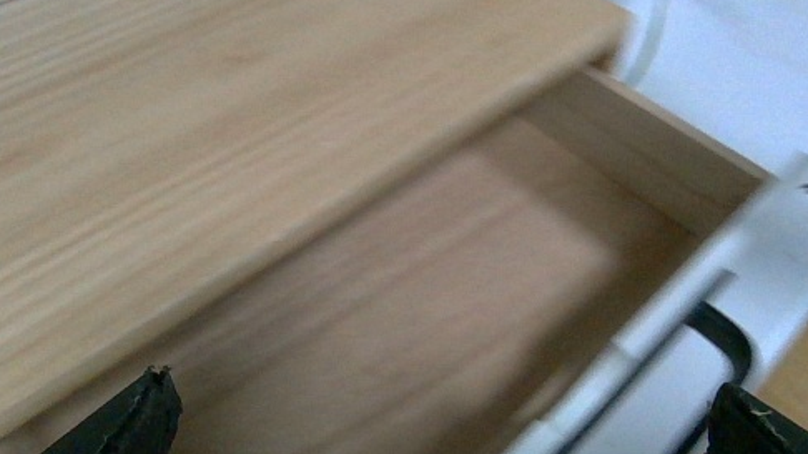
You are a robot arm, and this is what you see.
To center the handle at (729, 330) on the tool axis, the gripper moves 14 centimetres to the right and 10 centimetres down.
